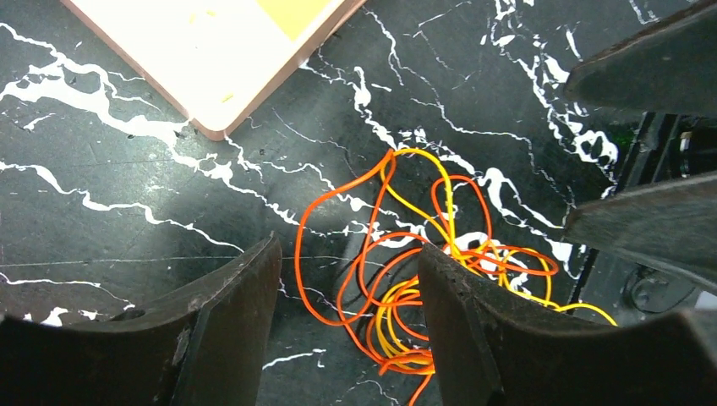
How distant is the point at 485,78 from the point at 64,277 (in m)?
0.237

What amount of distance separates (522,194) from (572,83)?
0.368 ft

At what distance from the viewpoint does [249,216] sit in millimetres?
176

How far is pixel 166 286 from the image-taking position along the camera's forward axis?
0.165m

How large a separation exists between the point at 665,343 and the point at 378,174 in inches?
6.50

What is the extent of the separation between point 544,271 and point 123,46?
0.257m

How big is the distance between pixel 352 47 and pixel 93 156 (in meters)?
0.130

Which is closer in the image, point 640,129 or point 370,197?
point 370,197

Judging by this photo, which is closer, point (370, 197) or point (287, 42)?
point (287, 42)

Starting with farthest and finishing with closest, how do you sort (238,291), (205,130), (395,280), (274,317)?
(395,280) → (274,317) → (205,130) → (238,291)

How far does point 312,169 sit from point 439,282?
0.313ft

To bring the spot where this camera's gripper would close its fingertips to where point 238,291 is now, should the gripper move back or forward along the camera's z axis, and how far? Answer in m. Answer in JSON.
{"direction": "back", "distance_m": 0.052}

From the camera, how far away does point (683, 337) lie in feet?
0.114

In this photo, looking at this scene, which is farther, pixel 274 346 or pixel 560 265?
pixel 560 265

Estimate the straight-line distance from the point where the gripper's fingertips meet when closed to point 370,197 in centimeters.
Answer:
5.4

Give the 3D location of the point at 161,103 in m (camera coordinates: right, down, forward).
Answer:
(-0.084, -0.045, 0.160)

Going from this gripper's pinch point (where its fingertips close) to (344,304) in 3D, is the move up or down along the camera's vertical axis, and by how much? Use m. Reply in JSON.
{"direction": "down", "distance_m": 0.034}

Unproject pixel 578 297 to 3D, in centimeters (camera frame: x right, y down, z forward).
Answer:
(16.4, 6.5, 26.1)

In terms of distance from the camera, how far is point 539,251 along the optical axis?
9.53 inches

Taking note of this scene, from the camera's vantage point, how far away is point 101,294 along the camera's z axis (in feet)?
0.514

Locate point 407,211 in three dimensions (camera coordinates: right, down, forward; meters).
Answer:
(0.032, 0.003, 0.206)

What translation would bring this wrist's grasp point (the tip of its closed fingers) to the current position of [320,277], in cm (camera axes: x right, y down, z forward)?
(-1.4, 1.9, 4.1)

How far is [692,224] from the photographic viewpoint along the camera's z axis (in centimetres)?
8.1

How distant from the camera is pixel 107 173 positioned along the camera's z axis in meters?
0.155

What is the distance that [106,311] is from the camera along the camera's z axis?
15.8 centimetres

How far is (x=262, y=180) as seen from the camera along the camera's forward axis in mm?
177

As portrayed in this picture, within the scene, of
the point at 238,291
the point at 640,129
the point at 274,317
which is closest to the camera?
the point at 238,291
